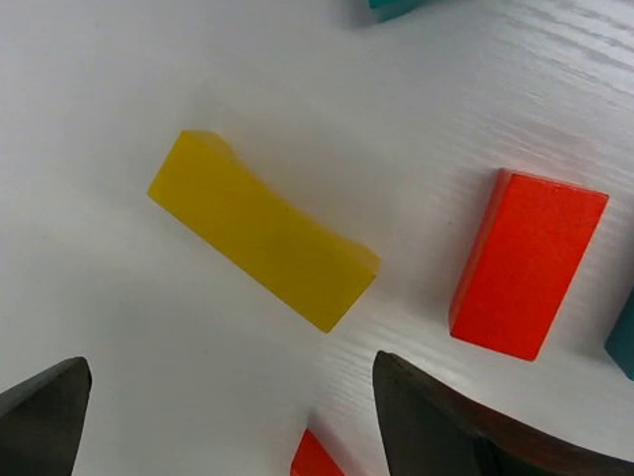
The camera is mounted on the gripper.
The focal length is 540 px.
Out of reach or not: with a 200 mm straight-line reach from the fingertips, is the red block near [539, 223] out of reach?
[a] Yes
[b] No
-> b
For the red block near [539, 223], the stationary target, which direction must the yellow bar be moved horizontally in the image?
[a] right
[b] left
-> a
